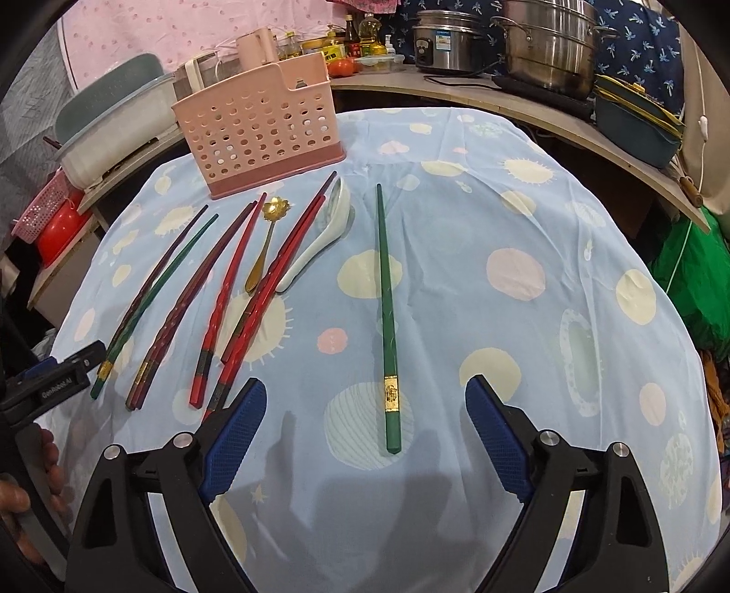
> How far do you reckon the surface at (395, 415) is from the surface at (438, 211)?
17.2 cm
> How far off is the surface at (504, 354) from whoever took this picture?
14.7 cm
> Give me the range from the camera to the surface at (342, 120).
38.3 cm
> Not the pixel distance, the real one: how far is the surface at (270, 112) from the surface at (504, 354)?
32.0 cm
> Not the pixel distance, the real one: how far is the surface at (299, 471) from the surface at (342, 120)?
46.3 cm
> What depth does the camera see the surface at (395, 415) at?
13.2 cm
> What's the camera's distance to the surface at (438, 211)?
22.8 cm
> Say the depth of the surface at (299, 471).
12.2 cm
